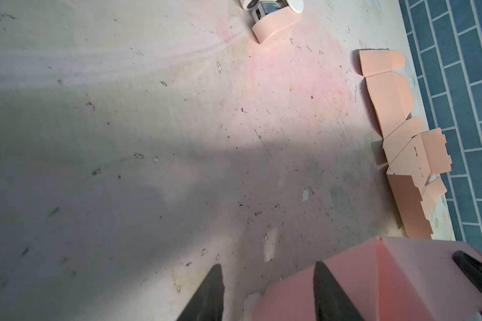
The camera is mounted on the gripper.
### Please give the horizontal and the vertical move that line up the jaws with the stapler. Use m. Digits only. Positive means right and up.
0.009, 0.115

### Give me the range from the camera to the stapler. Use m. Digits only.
0.198

